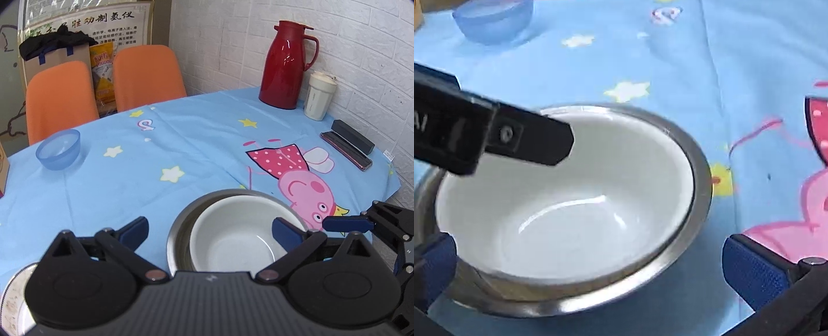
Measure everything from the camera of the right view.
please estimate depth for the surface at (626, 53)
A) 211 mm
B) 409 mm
B
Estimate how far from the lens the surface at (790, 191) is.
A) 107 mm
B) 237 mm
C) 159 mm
B
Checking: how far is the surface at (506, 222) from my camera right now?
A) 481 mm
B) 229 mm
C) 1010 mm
B
